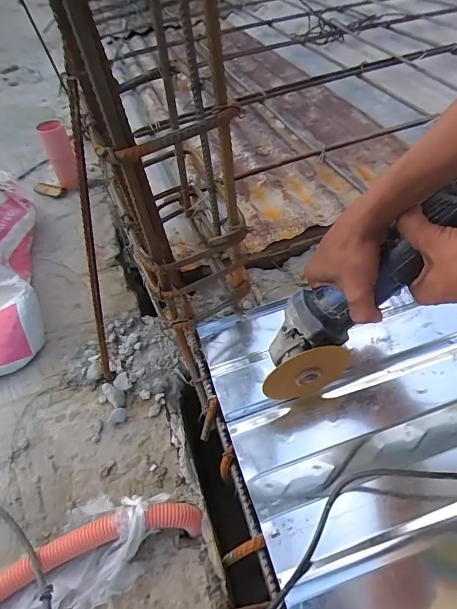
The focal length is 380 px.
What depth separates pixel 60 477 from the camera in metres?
0.49

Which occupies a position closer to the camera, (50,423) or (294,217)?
(50,423)

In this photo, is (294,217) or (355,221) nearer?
(355,221)

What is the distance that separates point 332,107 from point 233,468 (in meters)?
0.88

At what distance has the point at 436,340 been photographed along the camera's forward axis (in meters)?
0.49

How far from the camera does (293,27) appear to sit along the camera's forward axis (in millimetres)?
1373

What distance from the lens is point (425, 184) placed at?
1.070 ft

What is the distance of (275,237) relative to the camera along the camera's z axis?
68.2 cm

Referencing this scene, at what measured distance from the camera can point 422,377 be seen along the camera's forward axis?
0.46 metres

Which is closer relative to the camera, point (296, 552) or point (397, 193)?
point (397, 193)

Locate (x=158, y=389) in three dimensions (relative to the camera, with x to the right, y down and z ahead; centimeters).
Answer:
(-10.2, 12.4, 55.5)

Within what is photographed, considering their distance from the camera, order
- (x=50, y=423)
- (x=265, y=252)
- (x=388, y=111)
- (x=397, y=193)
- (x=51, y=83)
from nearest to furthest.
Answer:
(x=397, y=193), (x=50, y=423), (x=265, y=252), (x=388, y=111), (x=51, y=83)

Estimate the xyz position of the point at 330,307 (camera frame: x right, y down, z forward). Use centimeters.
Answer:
(10.8, 0.3, 40.4)

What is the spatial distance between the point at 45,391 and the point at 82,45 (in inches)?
18.29

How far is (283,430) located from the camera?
1.463 feet

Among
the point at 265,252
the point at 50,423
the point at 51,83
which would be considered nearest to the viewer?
the point at 50,423

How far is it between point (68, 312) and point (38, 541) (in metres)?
0.36

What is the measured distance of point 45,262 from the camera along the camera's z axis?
0.77 metres

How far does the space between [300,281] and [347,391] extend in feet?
0.79

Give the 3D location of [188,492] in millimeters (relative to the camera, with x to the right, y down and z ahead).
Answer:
(-49, 229, 463)

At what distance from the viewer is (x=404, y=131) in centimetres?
79.9

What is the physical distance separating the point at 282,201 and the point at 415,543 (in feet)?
1.89

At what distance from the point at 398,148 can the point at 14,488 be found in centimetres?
90.9
